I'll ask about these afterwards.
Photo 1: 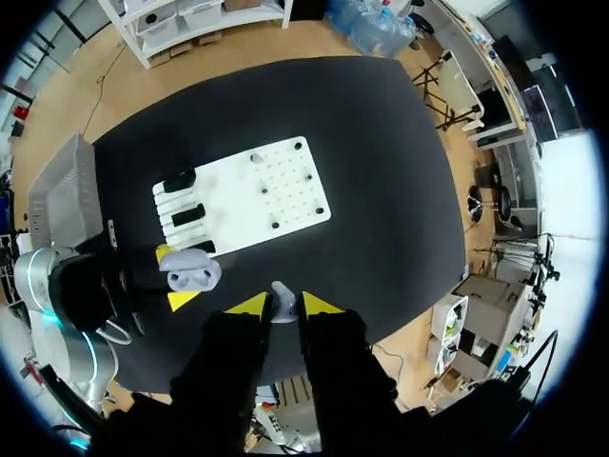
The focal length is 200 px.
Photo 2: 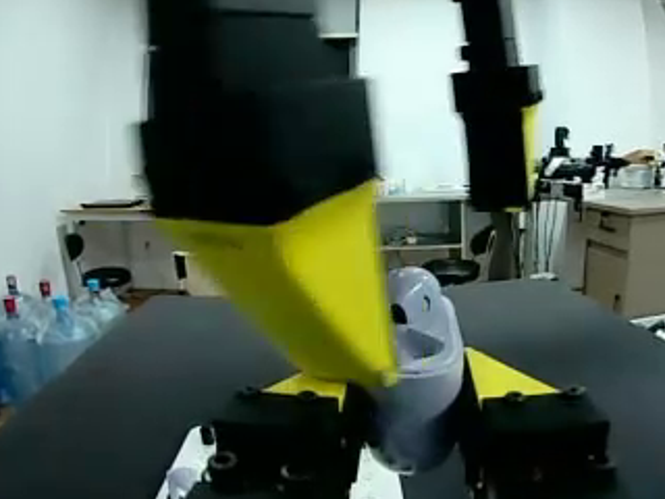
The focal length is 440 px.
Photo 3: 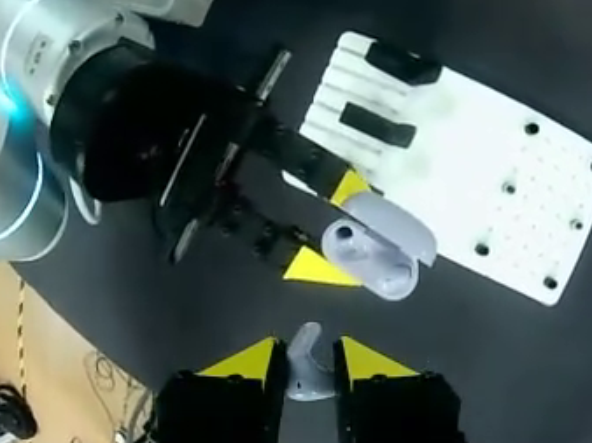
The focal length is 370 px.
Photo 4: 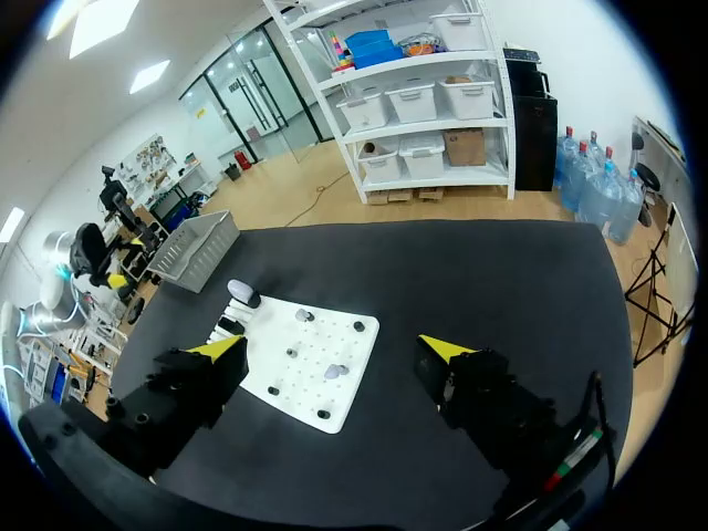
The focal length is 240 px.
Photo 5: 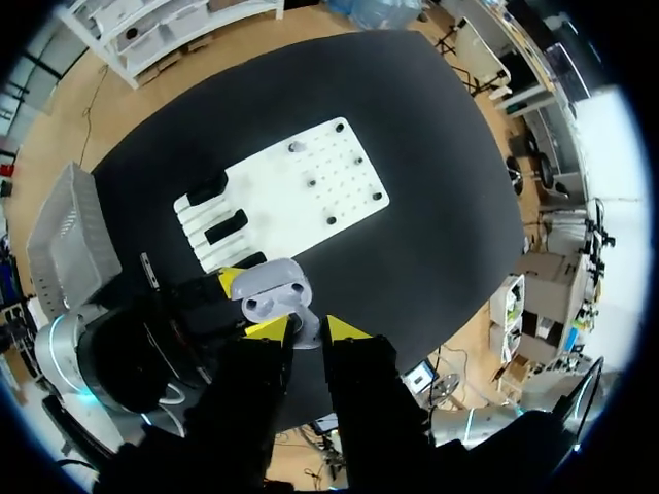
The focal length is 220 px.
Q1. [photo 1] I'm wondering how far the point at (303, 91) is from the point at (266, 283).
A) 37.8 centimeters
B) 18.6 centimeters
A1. A

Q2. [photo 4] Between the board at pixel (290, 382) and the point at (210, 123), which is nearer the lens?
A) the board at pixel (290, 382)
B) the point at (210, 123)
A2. A

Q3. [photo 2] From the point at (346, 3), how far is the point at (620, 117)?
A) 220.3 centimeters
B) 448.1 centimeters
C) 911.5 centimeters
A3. A

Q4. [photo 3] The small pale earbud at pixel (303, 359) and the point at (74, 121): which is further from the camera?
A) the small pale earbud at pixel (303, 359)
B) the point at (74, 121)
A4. B

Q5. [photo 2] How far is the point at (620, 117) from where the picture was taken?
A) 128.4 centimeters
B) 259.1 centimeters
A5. B

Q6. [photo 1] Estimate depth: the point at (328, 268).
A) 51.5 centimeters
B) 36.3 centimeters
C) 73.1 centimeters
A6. B

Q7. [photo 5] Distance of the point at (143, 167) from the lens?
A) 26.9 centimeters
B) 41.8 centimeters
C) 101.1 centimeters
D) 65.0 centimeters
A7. A

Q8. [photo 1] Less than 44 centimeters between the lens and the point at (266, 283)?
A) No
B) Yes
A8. B

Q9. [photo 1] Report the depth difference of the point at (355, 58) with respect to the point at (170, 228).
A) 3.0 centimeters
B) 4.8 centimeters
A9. B

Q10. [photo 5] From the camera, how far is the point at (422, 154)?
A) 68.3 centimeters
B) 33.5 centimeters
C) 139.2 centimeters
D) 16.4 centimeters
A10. B

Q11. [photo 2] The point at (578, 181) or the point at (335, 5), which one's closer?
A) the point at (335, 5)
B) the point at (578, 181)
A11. B

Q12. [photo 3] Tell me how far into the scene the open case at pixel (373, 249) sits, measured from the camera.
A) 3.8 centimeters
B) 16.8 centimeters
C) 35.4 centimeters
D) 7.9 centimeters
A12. B

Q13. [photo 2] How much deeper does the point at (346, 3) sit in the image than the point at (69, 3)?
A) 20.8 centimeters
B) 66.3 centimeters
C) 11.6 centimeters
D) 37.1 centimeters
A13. B

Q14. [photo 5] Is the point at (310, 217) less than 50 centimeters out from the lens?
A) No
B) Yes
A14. B

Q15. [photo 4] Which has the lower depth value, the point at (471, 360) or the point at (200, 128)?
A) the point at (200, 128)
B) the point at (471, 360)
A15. B

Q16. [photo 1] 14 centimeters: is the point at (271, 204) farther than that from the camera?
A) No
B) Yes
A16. B

